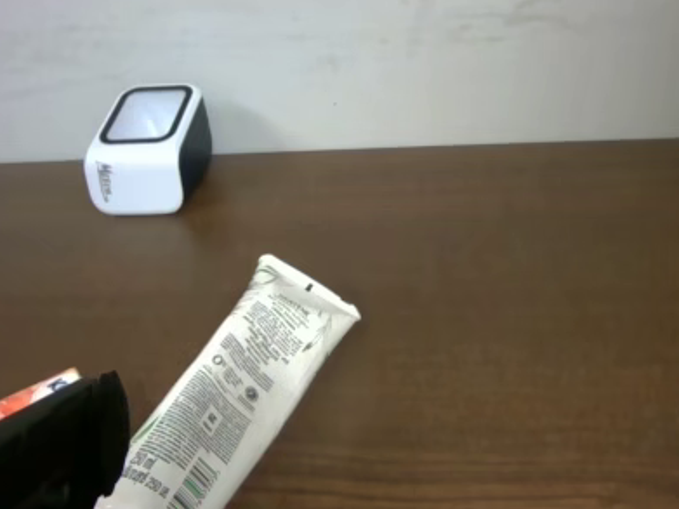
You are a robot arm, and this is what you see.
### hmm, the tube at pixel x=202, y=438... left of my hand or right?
Left

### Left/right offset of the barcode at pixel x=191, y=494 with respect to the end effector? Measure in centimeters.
8.6 cm left

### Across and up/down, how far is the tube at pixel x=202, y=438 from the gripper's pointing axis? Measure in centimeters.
8.7 cm left; 12.9 cm down

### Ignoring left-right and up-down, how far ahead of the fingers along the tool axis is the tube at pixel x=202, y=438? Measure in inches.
4.5 in

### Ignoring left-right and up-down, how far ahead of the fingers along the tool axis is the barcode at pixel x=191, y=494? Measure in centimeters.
9.3 cm

